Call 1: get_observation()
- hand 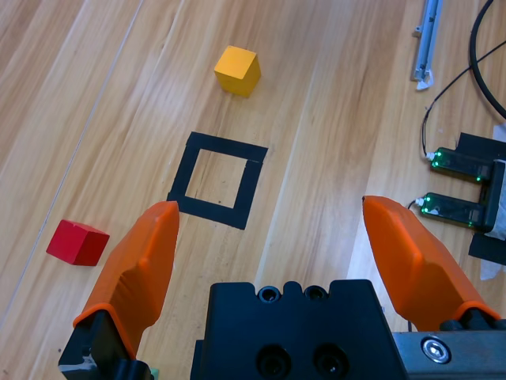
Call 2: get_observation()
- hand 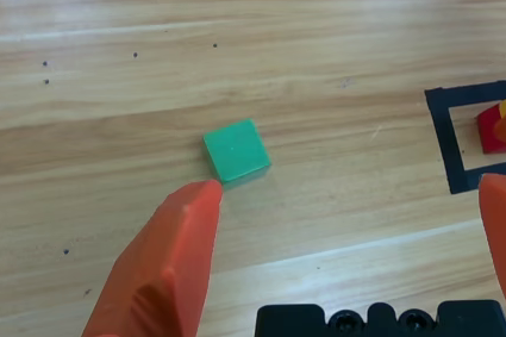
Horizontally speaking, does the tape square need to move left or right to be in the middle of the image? Left
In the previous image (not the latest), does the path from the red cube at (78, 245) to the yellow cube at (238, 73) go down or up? Up
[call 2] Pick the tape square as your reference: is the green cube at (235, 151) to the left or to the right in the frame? Left
